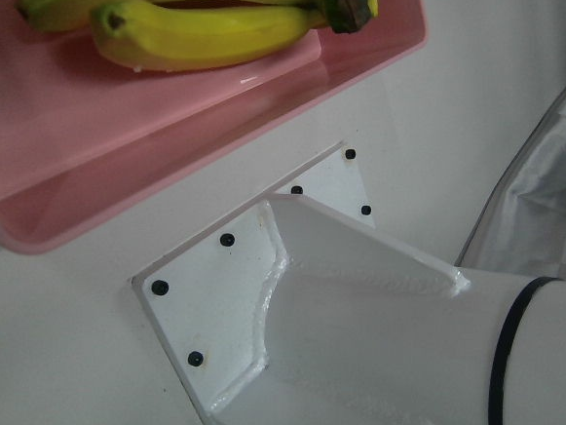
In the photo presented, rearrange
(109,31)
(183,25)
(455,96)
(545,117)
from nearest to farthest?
(109,31)
(183,25)
(455,96)
(545,117)

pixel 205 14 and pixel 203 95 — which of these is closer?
pixel 205 14

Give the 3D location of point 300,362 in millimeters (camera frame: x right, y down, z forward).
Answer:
(13, 113, 340)

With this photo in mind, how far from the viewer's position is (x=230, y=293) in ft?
1.147

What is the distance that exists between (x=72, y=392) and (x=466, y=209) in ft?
1.839

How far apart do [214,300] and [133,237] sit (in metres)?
0.079

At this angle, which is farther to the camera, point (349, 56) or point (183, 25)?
point (349, 56)

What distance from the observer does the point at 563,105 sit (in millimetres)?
911

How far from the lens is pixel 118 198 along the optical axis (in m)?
0.193

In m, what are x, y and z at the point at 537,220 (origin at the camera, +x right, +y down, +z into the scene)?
(0.390, 0.013, 0.679)

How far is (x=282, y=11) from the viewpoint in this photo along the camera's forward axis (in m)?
0.292

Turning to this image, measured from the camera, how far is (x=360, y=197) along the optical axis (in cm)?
45.7

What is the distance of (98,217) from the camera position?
0.593 ft

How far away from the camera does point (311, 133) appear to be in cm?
41.4

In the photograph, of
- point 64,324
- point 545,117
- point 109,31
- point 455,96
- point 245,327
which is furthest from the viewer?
point 545,117

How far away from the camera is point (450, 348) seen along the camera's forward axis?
255mm

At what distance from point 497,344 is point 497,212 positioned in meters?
0.502

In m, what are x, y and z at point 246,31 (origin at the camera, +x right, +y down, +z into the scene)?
(-0.022, -0.111, 0.277)

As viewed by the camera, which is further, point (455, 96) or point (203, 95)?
point (455, 96)

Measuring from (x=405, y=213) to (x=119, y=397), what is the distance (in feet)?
1.215

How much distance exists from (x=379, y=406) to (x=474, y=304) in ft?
0.296

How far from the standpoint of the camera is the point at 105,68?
0.279 metres

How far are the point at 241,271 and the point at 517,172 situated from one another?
1.946 ft
